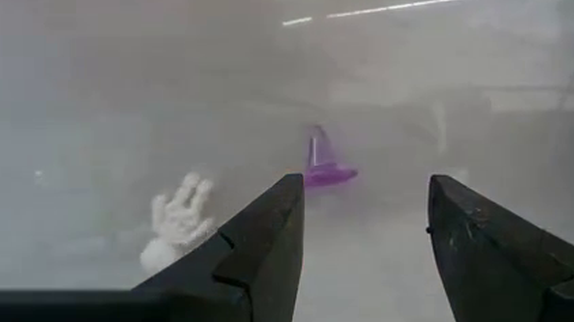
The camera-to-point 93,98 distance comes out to 0.155 m.
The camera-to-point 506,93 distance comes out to 0.155 m.
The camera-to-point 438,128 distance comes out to 0.158 m.
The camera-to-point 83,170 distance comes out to 0.160 m.
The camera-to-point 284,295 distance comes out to 0.084 m.
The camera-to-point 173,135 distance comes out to 0.158 m.
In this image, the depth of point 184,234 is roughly 0.161 m.
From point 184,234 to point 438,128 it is 0.098 m.
